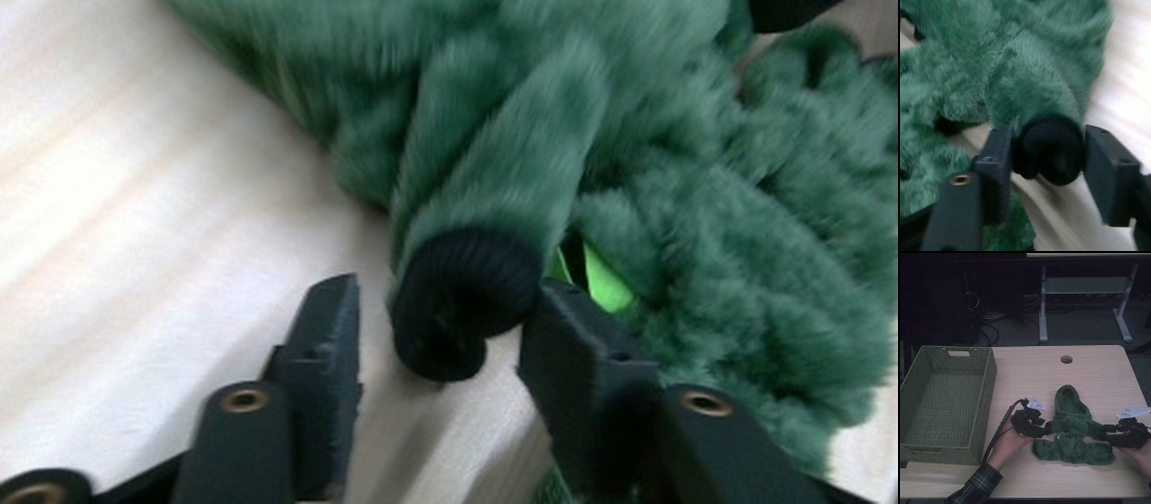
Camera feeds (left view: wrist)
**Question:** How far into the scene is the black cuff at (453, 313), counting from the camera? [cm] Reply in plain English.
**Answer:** From the viewpoint of this photo, the black cuff at (453, 313) is 9.8 centimeters away.

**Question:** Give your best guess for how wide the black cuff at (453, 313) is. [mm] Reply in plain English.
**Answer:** The span of the black cuff at (453, 313) from edge to edge is 23 millimeters.

